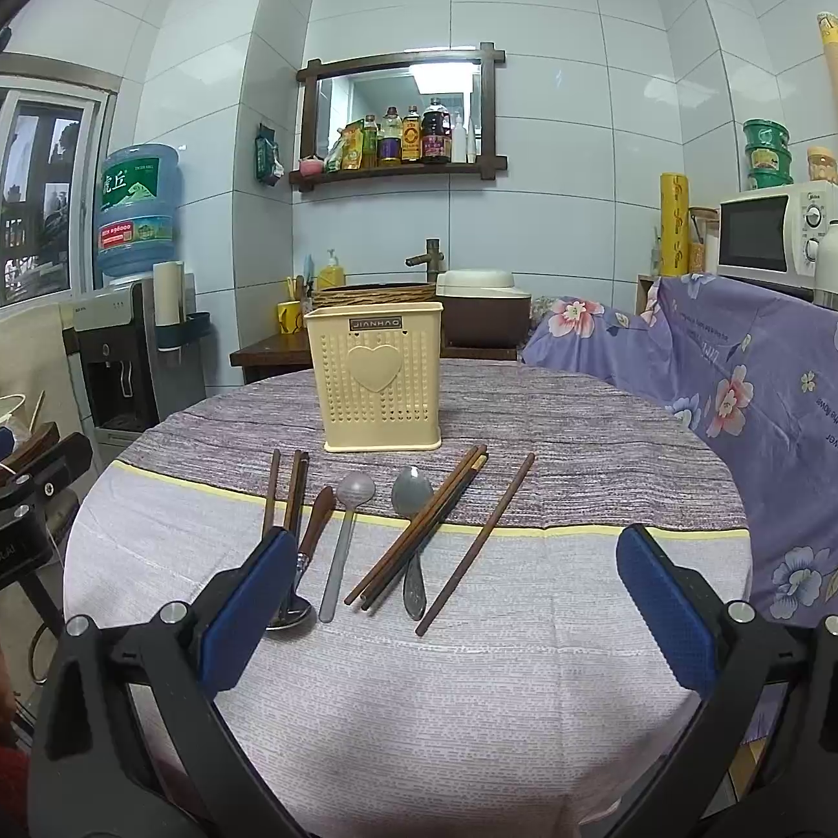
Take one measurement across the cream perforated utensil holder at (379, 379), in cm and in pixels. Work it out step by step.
Actual size ~ 13.2 cm
Edge pixels: (316, 380), (438, 375)
Size in the image = sqrt((438 - 316)**2 + (380 - 375)**2) = 122 px
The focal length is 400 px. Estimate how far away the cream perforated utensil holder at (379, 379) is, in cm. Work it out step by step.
Depth = focal length * actual size / size in the image = 400 * 13.2 / 122 = 43.3 cm
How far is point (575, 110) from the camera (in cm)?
108.9
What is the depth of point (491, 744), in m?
0.141
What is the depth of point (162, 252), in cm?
85.6
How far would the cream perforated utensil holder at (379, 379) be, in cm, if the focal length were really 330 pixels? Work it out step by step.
Depth = focal length * actual size / size in the image = 330 * 13.2 / 122 = 35.7 cm
